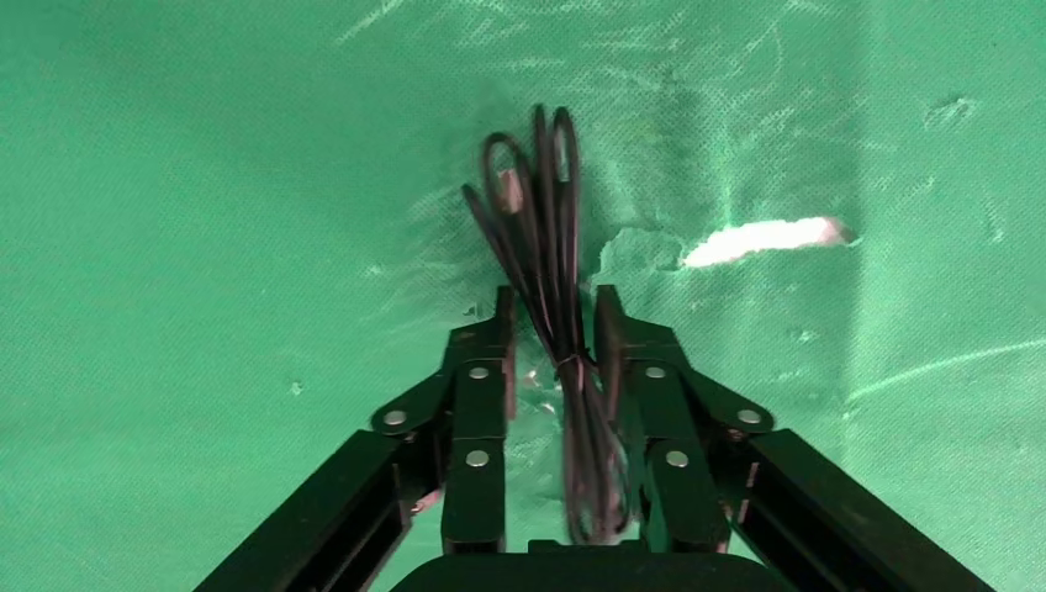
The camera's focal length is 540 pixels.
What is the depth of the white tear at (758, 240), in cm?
17.2
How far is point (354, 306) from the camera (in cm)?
16.7
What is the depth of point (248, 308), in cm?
16.5
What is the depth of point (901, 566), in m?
0.069
